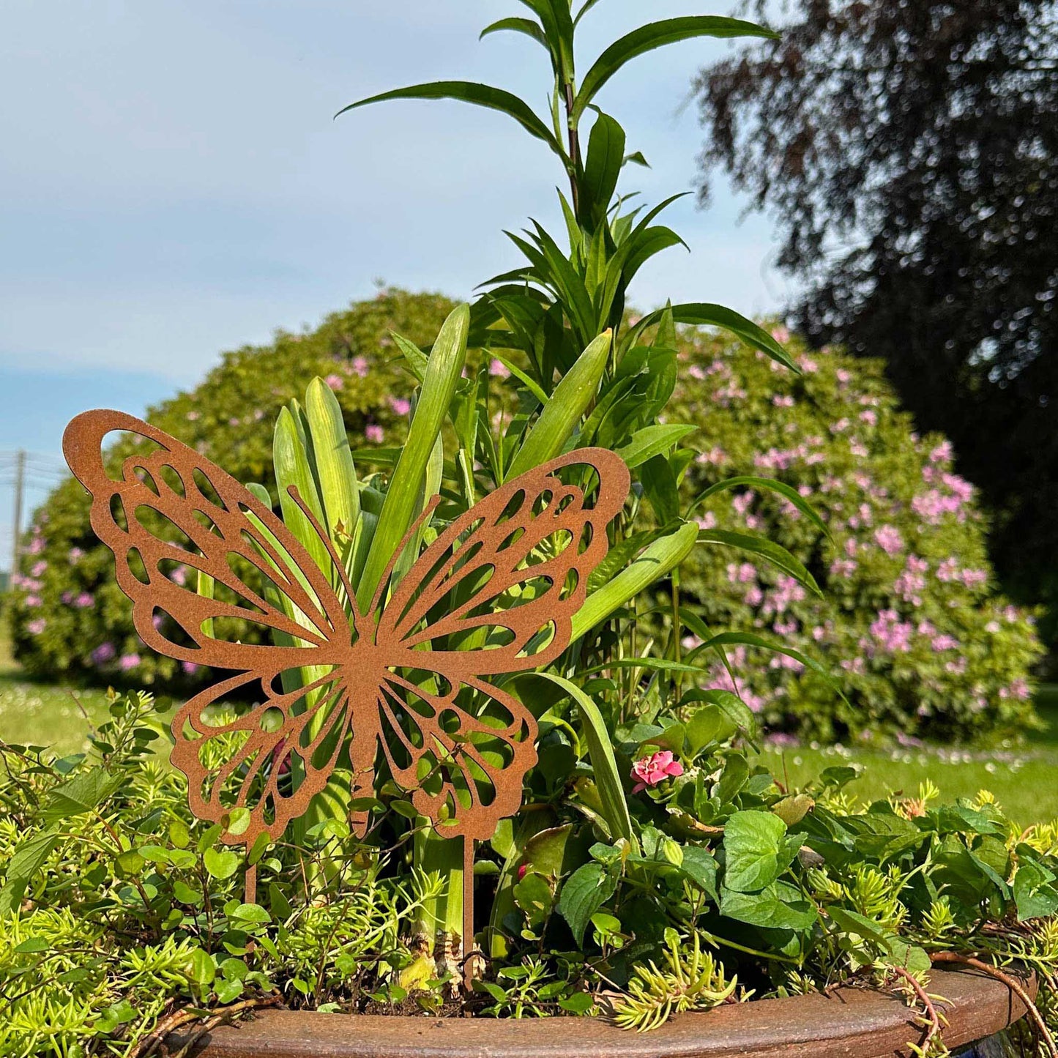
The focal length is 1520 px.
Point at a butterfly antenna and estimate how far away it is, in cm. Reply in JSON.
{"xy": [329, 548], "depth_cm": 63.5}
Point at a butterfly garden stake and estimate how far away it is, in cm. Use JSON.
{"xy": [351, 656], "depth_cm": 64.0}
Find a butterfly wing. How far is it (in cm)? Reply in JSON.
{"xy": [199, 630], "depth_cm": 64.2}
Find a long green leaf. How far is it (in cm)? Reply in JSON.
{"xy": [416, 449], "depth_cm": 69.2}
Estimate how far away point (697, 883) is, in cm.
63.6
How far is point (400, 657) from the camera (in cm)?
63.9
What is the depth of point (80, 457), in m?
0.628
